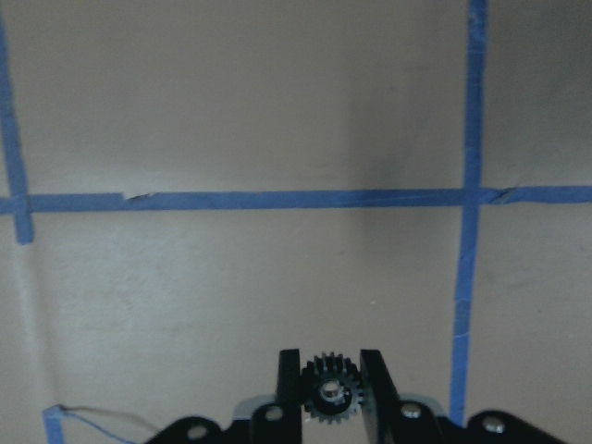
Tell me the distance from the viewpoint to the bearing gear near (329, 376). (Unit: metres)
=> I'd say 0.138 metres.
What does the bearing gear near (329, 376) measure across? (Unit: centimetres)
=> About 1.7 centimetres across.
